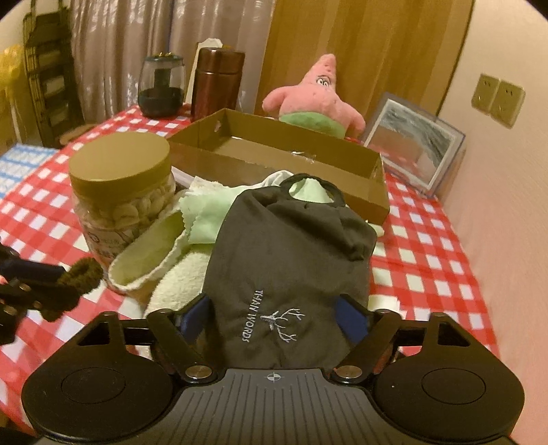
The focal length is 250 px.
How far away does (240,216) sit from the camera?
180 millimetres

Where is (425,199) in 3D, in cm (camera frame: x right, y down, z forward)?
(34.0, -8.5, 49.8)

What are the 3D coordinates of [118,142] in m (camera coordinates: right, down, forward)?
(-0.139, -0.084, 0.188)

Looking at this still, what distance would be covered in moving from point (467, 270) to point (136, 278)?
1.580 ft

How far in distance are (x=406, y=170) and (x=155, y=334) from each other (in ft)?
1.920

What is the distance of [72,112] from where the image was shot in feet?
4.996

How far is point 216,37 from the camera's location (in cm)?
113.2

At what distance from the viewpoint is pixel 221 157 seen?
326 mm

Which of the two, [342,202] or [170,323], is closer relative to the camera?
[170,323]

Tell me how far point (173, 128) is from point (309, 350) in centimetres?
56.2

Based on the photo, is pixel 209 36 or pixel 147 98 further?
pixel 209 36

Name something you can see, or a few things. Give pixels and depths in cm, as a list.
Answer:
- dark grey embroidered pouch (291, 260): 16.3 cm
- pale towels (178, 270): 19.1 cm

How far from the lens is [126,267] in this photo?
189 mm

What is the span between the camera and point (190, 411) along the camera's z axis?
4.2 cm

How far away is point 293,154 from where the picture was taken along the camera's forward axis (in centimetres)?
50.8

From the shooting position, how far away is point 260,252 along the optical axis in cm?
16.4

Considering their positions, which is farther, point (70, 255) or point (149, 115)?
point (149, 115)

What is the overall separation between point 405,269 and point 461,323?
11.9 centimetres
